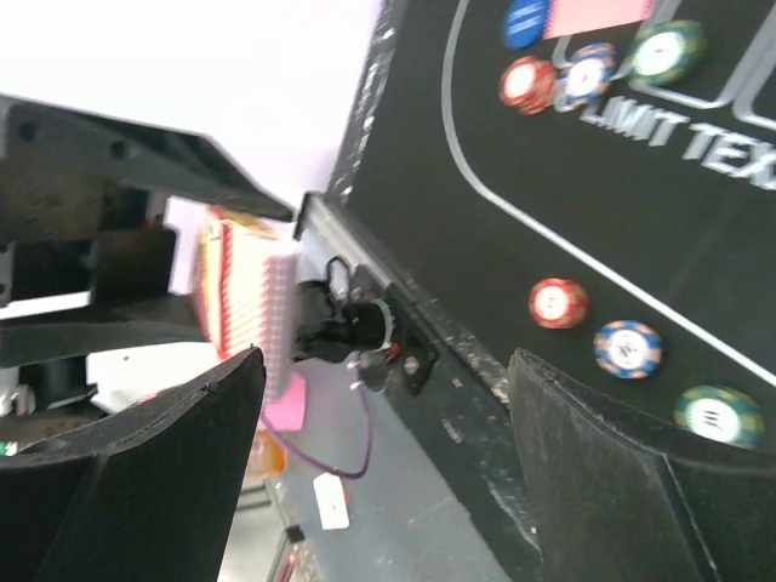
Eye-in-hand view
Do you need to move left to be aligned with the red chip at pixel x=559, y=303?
No.
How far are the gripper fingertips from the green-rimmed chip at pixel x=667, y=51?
306 mm.
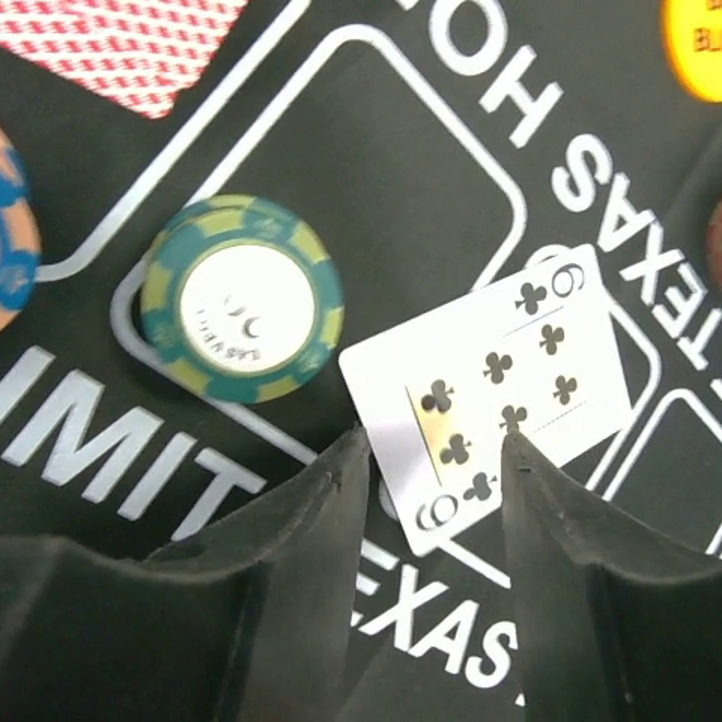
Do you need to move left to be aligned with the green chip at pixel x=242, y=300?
Yes.
